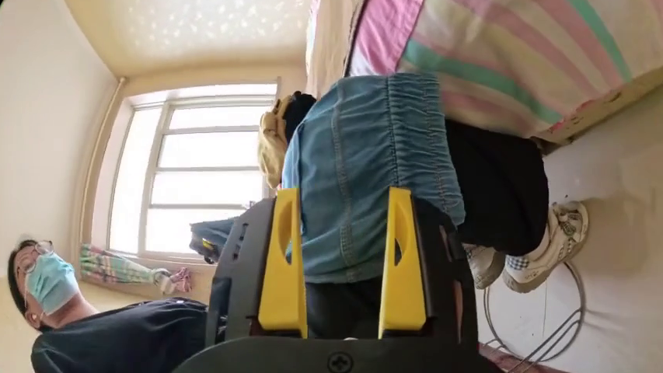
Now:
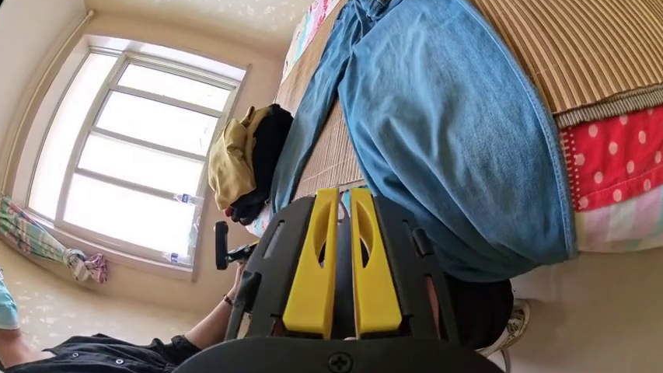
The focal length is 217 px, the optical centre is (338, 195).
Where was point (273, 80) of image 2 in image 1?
[302, 80]
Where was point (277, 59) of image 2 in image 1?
[300, 65]
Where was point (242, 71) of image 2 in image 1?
[273, 86]
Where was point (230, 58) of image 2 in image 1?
[260, 78]
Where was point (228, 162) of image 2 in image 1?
[267, 144]
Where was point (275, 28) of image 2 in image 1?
[289, 39]
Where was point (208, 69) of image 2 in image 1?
[245, 93]
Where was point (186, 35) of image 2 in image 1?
[215, 71]
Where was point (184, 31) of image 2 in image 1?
[212, 68]
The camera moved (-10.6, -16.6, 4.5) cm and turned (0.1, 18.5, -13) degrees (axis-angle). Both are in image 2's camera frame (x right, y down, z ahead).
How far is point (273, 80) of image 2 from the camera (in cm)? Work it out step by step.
Same point in image 1: (302, 80)
Lens distortion: too large to triangulate
Depth by eye ≈ 171.5 cm
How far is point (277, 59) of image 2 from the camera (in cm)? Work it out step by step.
Same point in image 1: (300, 65)
Lens distortion: too large to triangulate
Depth by eye ≈ 175.0 cm
